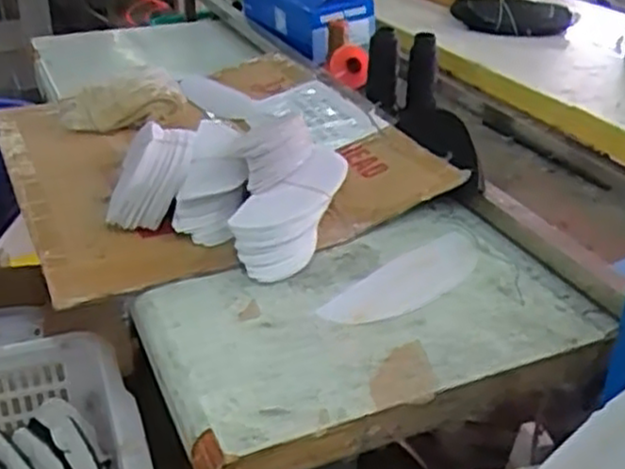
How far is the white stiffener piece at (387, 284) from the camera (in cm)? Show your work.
Edge pixels: (324, 318), (474, 243)
Real size ≈ 17.1 cm
Size in pixels = √((474 − 324)² + (318 − 243)²) = 168 px
Focal length ≈ 750 px
Distance = focal length × real size ÷ size in pixels = 750 × 17.1 ÷ 168 = 76.3 cm
